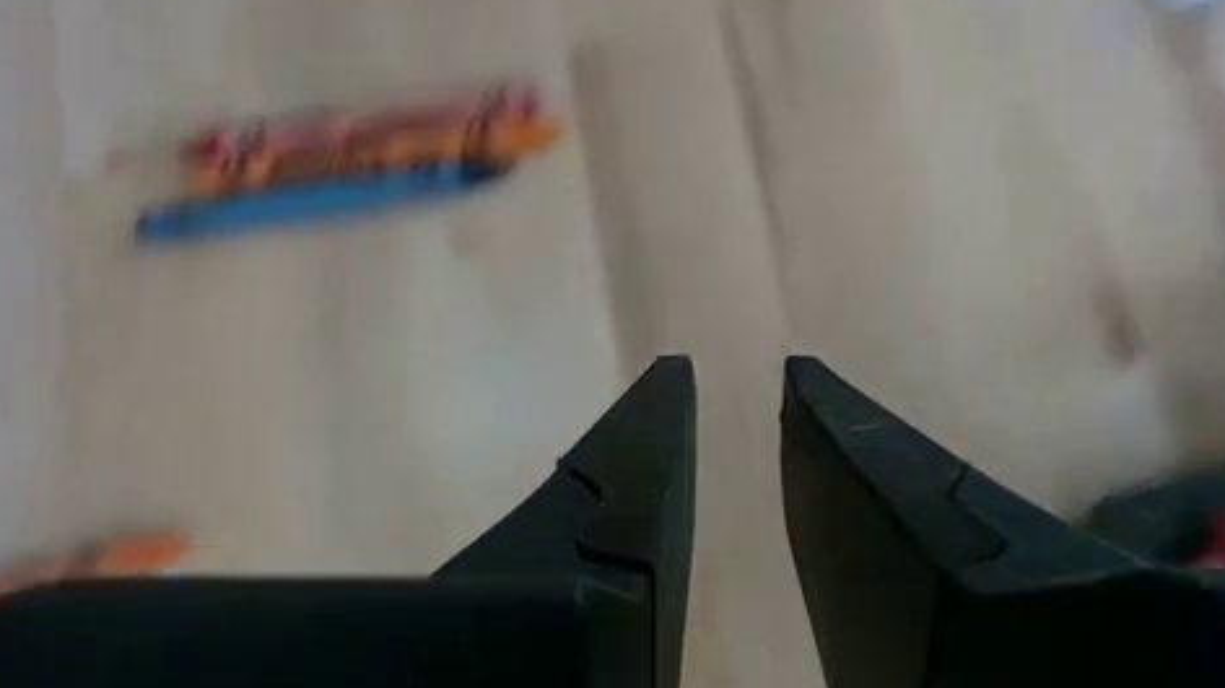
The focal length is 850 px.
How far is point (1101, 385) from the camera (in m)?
0.21
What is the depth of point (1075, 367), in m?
0.21
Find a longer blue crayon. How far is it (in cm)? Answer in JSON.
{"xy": [177, 224], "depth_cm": 20.6}
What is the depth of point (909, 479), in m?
0.07
